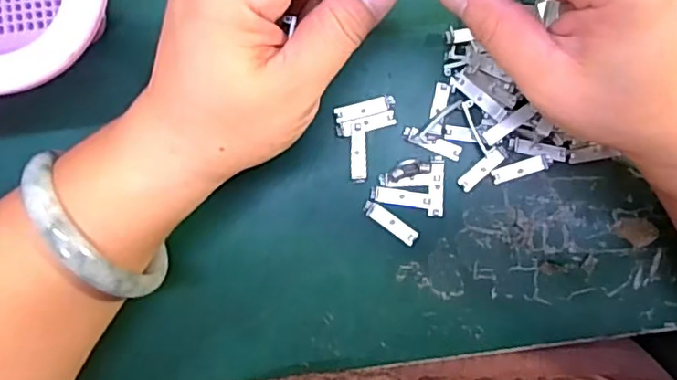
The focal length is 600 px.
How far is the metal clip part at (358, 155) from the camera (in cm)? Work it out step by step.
Edge pixels: (358, 128), (358, 182)
Physical size ≈ 2.6 cm
Apparent size = 182 - 128 = 54 px
Distance = focal length · physical size / apparent size = 600 · 2.6 / 54 = 28.9 cm
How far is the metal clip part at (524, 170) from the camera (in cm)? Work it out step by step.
Edge pixels: (491, 178), (550, 159)
Physical size ≈ 3.0 cm
Apparent size = √((550 - 491)² + (178 - 159)²) = 62 px
Distance = focal length · physical size / apparent size = 600 · 3.0 / 62 = 29.0 cm
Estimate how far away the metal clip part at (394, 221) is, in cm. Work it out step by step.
Edge pixels: (365, 204), (415, 241)
Physical size ≈ 2.9 cm
Apparent size = √((415 - 365)² + (241 - 204)²) = 62 px
Distance = focal length · physical size / apparent size = 600 · 2.9 / 62 = 28.1 cm
